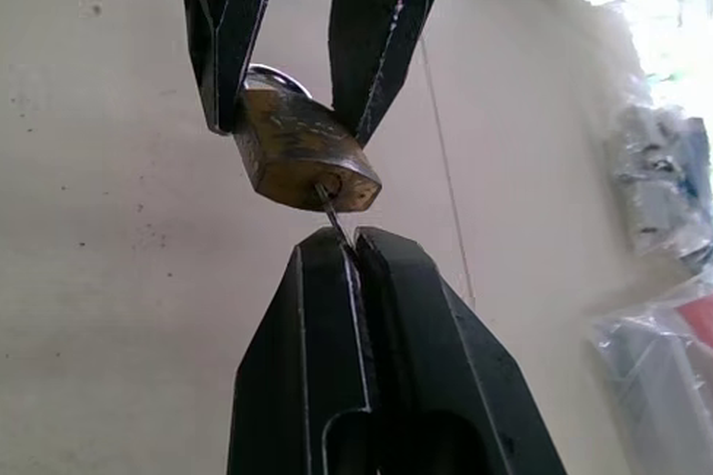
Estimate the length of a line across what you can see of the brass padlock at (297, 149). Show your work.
Actual size ≈ 2.6 cm
Opposite edges: (235, 134), (372, 168)
Size in the image = √((372 - 235)² + (168 - 134)²) = 141 px
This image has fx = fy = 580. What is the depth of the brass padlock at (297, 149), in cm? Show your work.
Depth = focal length × actual size / size in the image = 580 × 2.6 / 141 = 10.7 cm
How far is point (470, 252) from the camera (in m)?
0.302
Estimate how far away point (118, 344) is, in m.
0.166
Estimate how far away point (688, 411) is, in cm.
29.4
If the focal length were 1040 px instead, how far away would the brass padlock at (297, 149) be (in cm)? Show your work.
Depth = focal length × actual size / size in the image = 1040 × 2.6 / 141 = 19.2 cm
